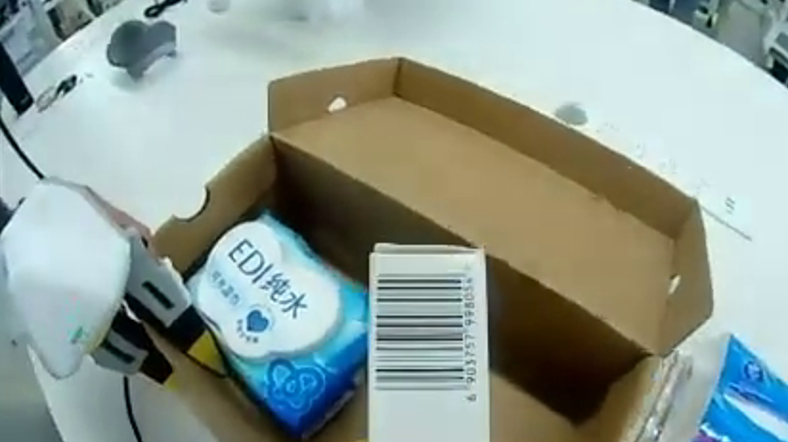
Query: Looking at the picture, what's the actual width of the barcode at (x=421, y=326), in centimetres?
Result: ~2 centimetres
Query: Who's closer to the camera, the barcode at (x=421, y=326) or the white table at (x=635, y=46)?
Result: the barcode
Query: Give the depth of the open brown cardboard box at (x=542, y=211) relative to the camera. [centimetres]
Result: ~26 centimetres
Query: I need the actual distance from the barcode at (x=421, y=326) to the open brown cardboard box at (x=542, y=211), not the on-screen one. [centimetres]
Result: ~18 centimetres
